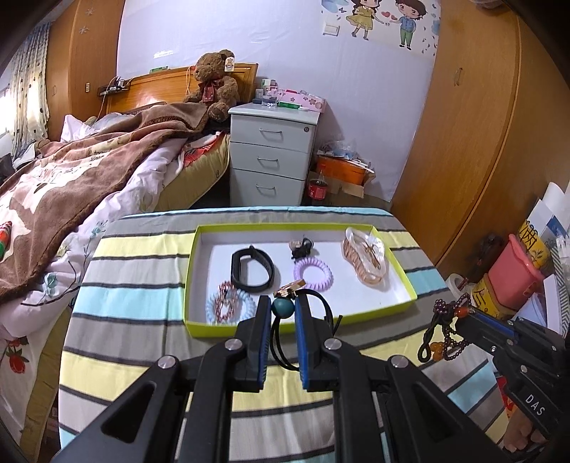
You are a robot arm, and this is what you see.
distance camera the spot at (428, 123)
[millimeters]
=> 883
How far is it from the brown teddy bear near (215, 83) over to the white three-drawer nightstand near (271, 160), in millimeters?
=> 548
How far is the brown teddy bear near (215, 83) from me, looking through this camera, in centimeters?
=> 88.7
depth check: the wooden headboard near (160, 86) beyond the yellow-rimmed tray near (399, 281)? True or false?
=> True.
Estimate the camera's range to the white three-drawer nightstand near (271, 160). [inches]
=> 38.7
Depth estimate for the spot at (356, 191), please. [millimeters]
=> 1182
